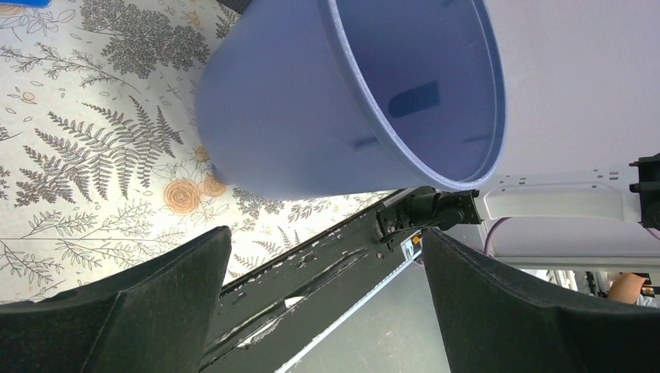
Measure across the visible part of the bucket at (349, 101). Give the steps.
Actual span ≈ 31.7 cm
Opposite edges: (195, 99), (503, 99)
Span in the image = 503 − 195 = 308 px
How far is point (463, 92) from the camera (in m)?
0.356
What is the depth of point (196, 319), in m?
0.111
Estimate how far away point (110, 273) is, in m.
0.320
